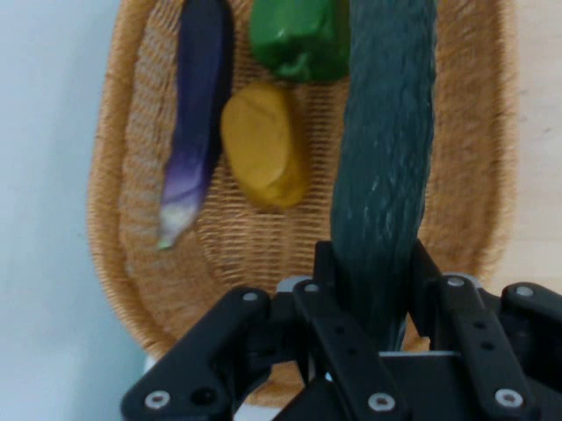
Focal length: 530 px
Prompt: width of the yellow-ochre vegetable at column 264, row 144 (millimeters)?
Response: 53

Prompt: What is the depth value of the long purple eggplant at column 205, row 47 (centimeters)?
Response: 38.1

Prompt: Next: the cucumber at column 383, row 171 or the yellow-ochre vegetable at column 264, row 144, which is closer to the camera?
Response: cucumber

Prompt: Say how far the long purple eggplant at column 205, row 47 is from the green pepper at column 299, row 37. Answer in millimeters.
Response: 79

